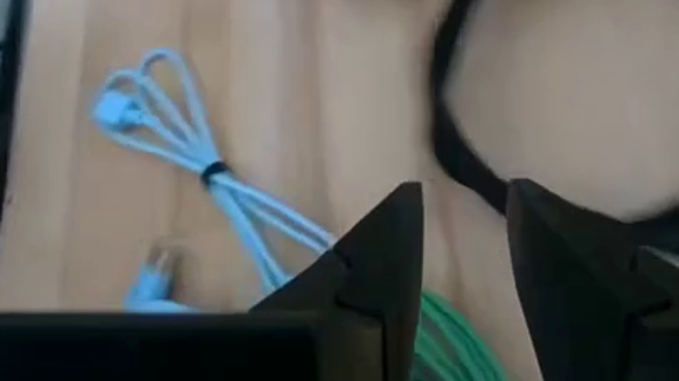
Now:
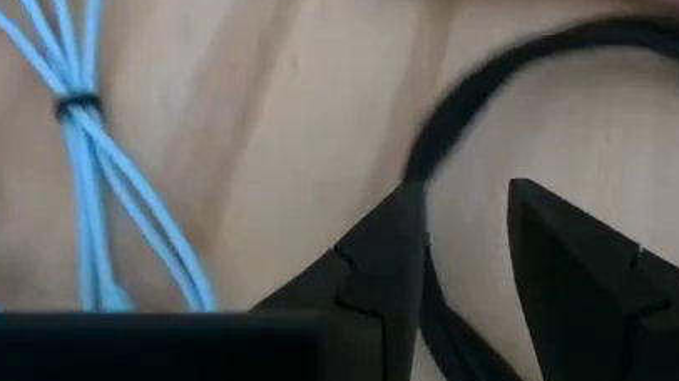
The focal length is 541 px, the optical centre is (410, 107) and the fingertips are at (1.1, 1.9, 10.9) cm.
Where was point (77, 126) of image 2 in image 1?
[220, 185]
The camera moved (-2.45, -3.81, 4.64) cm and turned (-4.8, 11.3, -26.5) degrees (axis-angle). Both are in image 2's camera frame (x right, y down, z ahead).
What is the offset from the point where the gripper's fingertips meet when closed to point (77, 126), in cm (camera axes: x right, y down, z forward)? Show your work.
Match in image 1: (220, 185)
Lens distortion: small
Without the rotation = (220, 185) rotated by (4.8, -11.3, 26.5) degrees = (87, 18)
Shift in y = 18 - 126 = -108 px
Pixels from centre = 18 - 107 = -89 px
Depth = (focal length * move down - pixels from centre * move ahead) / shift = (541 * (-3.81) - (-89) * 4.64) / (-108) = (-2061.21 - (-412.96)) / (-108) = -1648.25 / (-108) = 15.3 cm
Right of the camera = (x - centre x) * depth / focal length = (77 - 410) * 15.3 / 541 = -9.4 cm
Down from the camera = (y - centre y) * depth / focal length = (126 - 107) * 15.3 / 541 = 0.5 cm
Offset = (right, down, depth) - fingertips = (-9.4, 0.5, 15.3) - (1.1, 1.9, 10.9) = (-10.5, -1.4, 4.4) cm
Would closing now pinch that exact spot? no
